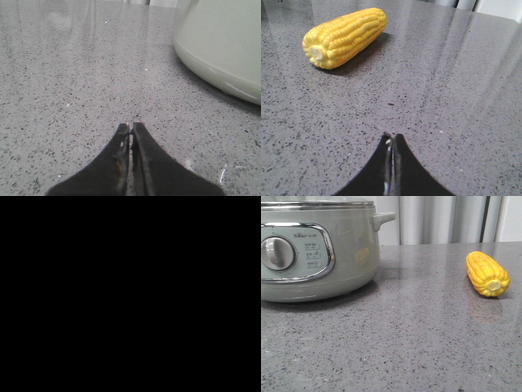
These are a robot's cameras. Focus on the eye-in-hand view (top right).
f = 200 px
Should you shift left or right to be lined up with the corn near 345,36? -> left
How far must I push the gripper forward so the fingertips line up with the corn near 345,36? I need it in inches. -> 5.3
